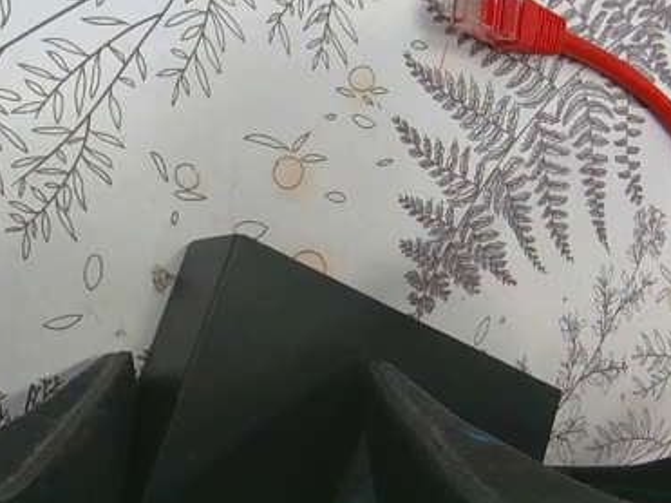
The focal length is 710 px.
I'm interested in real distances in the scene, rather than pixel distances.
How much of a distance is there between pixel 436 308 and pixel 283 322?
6.7cm

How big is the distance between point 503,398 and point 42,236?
0.371 ft

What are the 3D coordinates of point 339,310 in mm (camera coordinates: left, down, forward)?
(-1, 12, 149)

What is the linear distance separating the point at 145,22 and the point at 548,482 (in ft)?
0.406

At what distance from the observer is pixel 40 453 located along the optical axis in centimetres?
8.7

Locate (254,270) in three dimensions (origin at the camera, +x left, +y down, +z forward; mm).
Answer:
(16, 4, 138)

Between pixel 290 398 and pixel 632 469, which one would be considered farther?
pixel 632 469

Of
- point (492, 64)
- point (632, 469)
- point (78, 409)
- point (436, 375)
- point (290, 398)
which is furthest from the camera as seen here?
point (492, 64)

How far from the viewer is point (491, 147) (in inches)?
8.28

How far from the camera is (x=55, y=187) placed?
142 millimetres

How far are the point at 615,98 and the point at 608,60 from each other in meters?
0.014

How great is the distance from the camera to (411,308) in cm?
19.2

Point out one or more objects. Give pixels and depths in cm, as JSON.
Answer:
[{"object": "loose red plug", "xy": [503, 17], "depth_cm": 20.5}, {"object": "box", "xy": [290, 341], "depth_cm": 14.1}]

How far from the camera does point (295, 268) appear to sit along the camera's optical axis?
144 millimetres

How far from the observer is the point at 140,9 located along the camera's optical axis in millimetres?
154

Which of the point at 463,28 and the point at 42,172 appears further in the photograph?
the point at 463,28

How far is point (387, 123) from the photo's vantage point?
0.190 meters

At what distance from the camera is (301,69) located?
0.176 m
